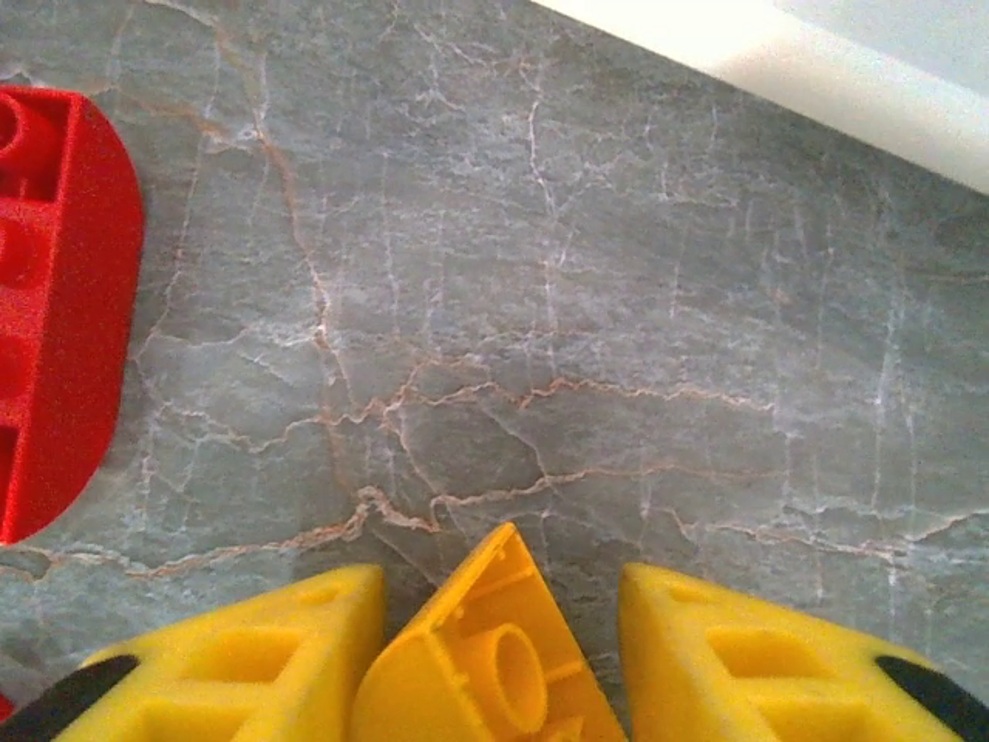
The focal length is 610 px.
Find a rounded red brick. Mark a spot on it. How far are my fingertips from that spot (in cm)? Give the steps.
Where the fingertips would meet: at (503, 593), depth ≈ 9.3 cm
Rounded red brick: at (45, 309), depth ≈ 8.2 cm
Forward = object depth - fingertip depth = 8.2 - 9.3 = -1.1 cm
Right of the fingertips ≈ -6.3 cm
Down from the fingertips ≈ -4.3 cm
Distance = sqrt(forward^2 + right^2 + down^2) = sqrt((-1.1)^2 + (-6.3)^2 + (-4.3)^2) = 7.7 cm
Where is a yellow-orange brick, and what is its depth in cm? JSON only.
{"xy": [481, 650], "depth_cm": 6.7}
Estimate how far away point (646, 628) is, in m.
0.077
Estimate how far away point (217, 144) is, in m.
0.103
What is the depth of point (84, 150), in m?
0.086
